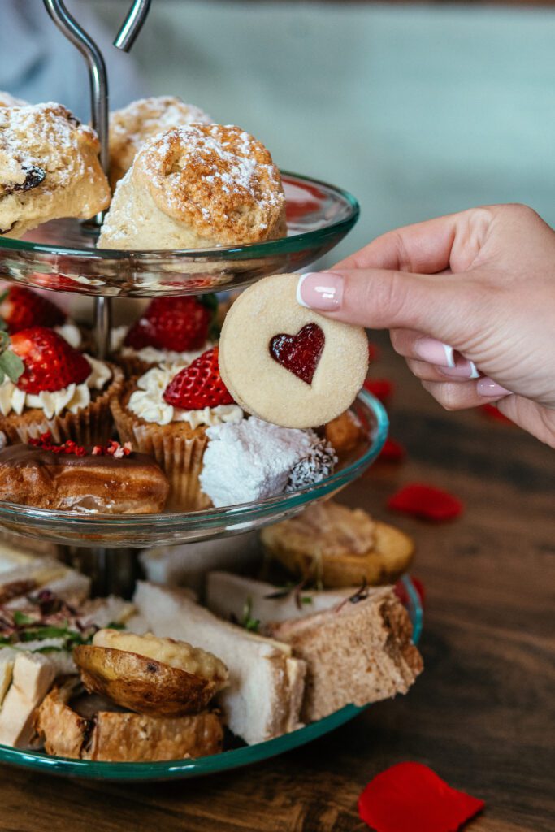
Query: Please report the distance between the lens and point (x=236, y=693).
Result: Roughly 53.7 cm from the viewpoint.
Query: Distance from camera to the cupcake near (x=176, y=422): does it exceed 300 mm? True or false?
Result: true
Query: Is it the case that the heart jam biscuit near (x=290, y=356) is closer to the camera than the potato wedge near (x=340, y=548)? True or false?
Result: true
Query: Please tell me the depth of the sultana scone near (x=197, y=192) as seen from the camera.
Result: About 47.2 cm from the camera.
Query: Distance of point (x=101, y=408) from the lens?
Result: Its depth is about 54.6 cm.
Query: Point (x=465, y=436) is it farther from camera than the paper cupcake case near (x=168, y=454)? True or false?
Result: true
